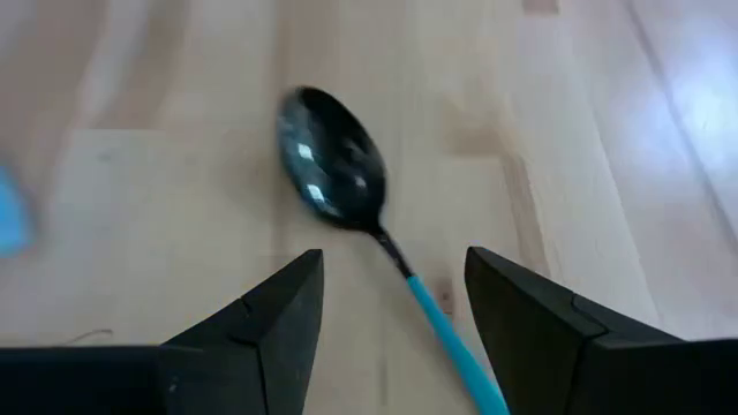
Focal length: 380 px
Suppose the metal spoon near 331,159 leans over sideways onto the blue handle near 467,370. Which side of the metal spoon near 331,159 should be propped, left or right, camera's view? right
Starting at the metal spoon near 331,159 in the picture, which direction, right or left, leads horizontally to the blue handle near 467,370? right
